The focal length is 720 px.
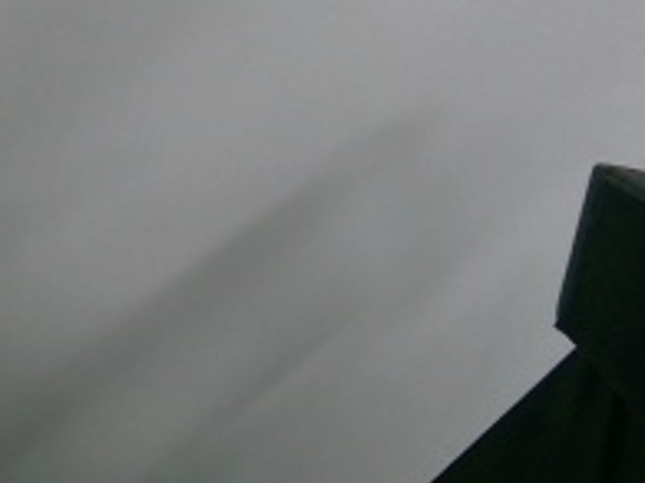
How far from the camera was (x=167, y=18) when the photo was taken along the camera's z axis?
0.118 m

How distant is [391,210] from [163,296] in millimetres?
44

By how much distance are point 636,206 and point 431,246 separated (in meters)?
0.054

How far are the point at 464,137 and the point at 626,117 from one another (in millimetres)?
35

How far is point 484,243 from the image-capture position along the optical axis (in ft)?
0.463

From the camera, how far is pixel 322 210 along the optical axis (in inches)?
5.08

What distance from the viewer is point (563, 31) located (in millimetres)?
146

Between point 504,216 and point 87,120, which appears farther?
point 504,216

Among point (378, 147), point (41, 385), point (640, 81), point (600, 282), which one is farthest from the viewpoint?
point (640, 81)

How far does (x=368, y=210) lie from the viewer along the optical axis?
0.435 feet

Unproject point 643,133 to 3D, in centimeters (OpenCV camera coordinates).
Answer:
(6.1, -2.1, 15.3)

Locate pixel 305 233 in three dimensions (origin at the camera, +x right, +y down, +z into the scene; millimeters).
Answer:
(-3, -1, 128)

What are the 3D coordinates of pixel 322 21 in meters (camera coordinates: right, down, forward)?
(0.000, -0.039, 0.128)

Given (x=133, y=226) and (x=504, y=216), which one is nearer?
(x=133, y=226)

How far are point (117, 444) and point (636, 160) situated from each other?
112mm

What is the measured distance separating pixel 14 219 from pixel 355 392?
0.067m

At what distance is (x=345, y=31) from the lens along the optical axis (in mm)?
130

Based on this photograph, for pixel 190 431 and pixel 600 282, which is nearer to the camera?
pixel 600 282

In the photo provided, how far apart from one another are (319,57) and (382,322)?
48 mm

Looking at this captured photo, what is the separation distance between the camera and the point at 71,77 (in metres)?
0.112

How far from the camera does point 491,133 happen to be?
0.463 feet

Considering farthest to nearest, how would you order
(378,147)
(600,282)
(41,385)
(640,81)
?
(640,81) → (378,147) → (41,385) → (600,282)

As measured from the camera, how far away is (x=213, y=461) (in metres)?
0.123
